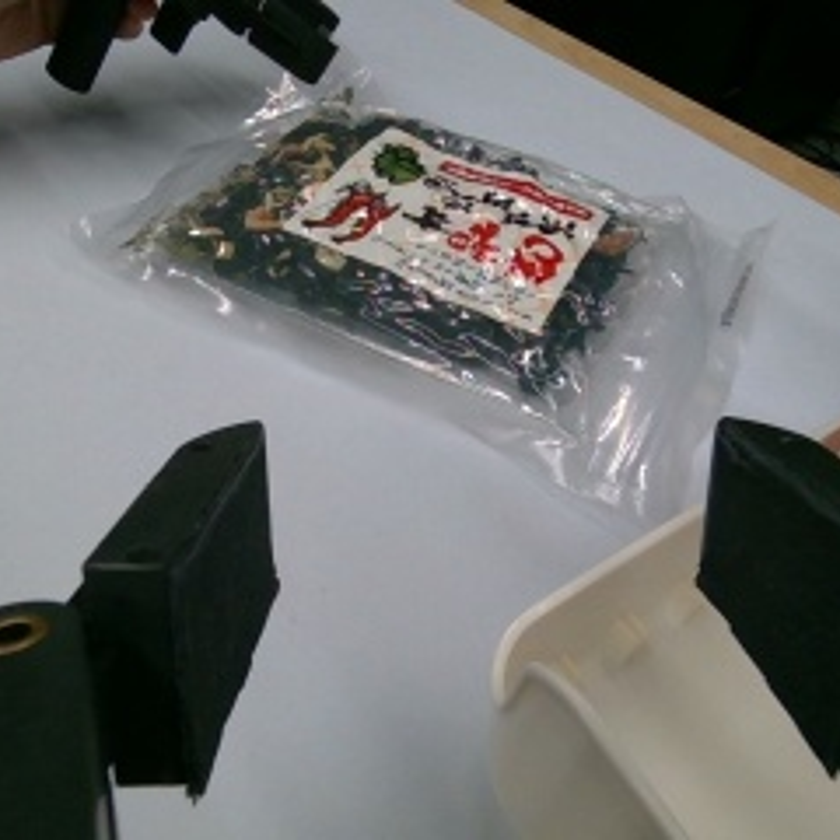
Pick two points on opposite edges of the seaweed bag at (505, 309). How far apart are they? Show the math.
Real span: about 27.8 cm
Edges: (159, 185), (726, 389)
Span in the image = sqrt((726 - 159)^2 + (389 - 185)^2) = 603 px
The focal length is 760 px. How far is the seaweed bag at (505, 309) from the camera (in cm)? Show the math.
Depth = focal length * real span / span in the image = 760 * 27.8 / 603 = 35.0 cm
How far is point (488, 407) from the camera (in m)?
0.290
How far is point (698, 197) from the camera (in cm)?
41.1
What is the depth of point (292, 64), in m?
0.377
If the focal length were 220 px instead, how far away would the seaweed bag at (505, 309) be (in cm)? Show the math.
Depth = focal length * real span / span in the image = 220 * 27.8 / 603 = 10.1 cm
